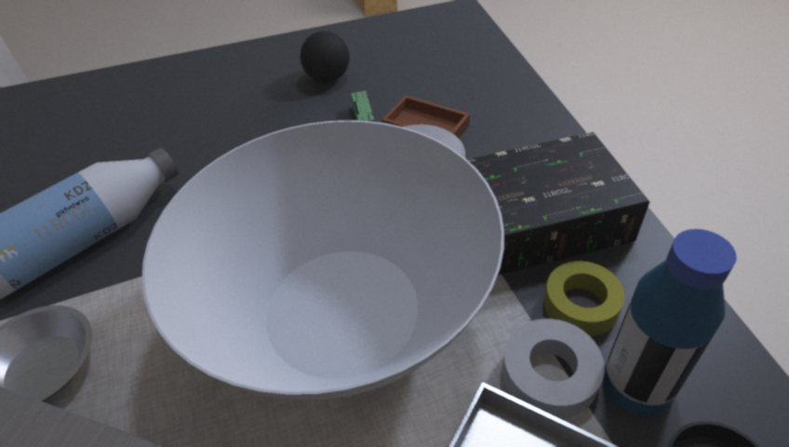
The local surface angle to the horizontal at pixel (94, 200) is 49 degrees.
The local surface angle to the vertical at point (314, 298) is 90 degrees.
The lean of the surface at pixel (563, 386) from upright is 90 degrees.
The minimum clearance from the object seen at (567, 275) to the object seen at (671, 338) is 19 mm.
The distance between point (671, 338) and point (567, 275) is 128 mm.
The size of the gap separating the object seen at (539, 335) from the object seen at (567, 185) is 59 mm.
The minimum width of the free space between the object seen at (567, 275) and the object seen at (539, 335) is 6 mm.
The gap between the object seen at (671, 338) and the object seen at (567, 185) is 91 mm.
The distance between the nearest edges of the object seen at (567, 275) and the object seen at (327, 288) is 68 mm.
